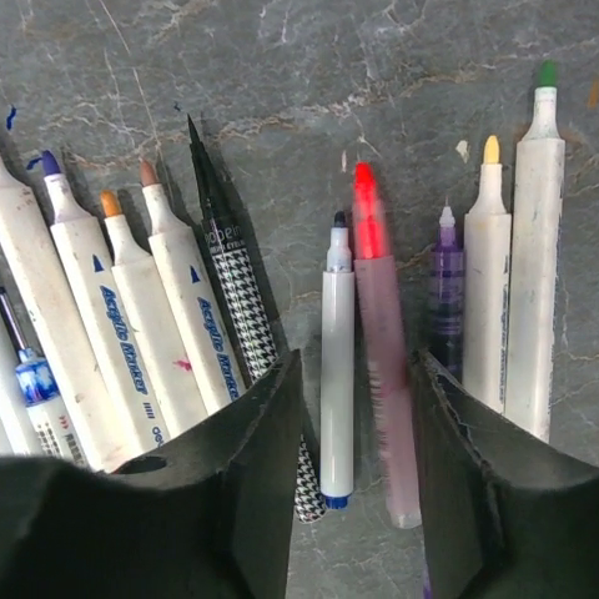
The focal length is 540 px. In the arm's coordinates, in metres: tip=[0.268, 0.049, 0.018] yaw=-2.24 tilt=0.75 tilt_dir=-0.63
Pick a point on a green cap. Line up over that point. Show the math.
Green cap: pixel (547, 74)
Going straight down, the gripper lands at: (357, 359)
Gap right in the picture ~ 0.050 m
Gap up in the picture ~ 0.078 m
Picture right, in the arm's axes = (cos(yaw), sin(yaw)) = (cos(-2.24), sin(-2.24)) = (-0.620, -0.784)
Picture up, in the arm's axes = (-sin(yaw), cos(yaw)) = (0.784, -0.620)
Move = gap right * picture right + gap up * picture up = 0.050 * (-0.620, -0.784) + 0.078 * (0.784, -0.620) = (0.030, -0.088) m
New position = tip + move = (0.268, 0.049) + (0.030, -0.088) = (0.298, -0.039) m
Distance to move = sqrt(0.030**2 + (-0.088)**2) = 0.093 m
Lined up to begin with (within 0.02 m)? 0.093 >= 0.02, so no
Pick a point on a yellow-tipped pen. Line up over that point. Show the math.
Yellow-tipped pen: pixel (492, 156)
Going straight down, the gripper lands at: (357, 359)
Gap right in the picture ~ 0.036 m
Gap up in the picture ~ 0.056 m
Picture right, in the arm's axes = (cos(yaw), sin(yaw)) = (cos(-2.24), sin(-2.24)) = (-0.620, -0.784)
Picture up, in the arm's axes = (-sin(yaw), cos(yaw)) = (0.784, -0.620)
Move = gap right * picture right + gap up * picture up = 0.036 * (-0.620, -0.784) + 0.056 * (0.784, -0.620) = (0.022, -0.063) m
New position = tip + move = (0.268, 0.049) + (0.022, -0.063) = (0.290, -0.014) m
Distance to move = sqrt(0.022**2 + (-0.063)**2) = 0.067 m
Lined up to begin with (within 0.02 m)? 0.067 >= 0.02, so no
